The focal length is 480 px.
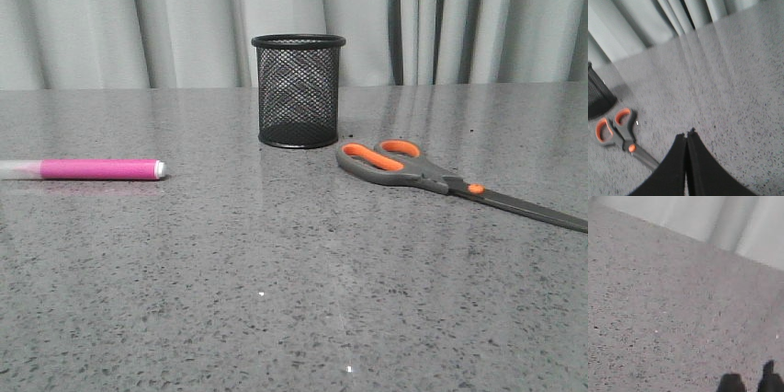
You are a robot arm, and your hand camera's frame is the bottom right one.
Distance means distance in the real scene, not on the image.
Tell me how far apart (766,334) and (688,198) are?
0.720 ft

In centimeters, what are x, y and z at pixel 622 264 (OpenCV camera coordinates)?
(-6.4, -3.0, 50.3)

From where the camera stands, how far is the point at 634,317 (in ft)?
1.401

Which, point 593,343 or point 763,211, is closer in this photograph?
point 593,343

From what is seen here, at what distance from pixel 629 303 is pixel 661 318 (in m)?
0.031

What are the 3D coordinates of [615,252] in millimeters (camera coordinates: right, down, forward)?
(-73, -45, 523)

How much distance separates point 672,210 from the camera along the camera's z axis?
62.3 cm

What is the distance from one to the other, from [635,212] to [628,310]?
0.814ft

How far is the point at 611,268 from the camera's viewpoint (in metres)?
0.488

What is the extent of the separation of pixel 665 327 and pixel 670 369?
58 mm

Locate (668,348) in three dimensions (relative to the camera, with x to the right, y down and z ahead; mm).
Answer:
(-14, 45, 404)

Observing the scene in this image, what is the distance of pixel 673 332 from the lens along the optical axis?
42.8 centimetres

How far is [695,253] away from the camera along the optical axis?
0.599 meters

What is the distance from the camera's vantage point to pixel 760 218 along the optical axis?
0.634 meters

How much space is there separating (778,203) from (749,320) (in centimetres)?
19.9

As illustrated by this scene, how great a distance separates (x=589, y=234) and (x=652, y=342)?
18.6 cm

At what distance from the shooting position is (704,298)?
504 millimetres

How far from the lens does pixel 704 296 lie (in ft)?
1.668

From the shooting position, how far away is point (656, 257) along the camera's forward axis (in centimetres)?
54.9
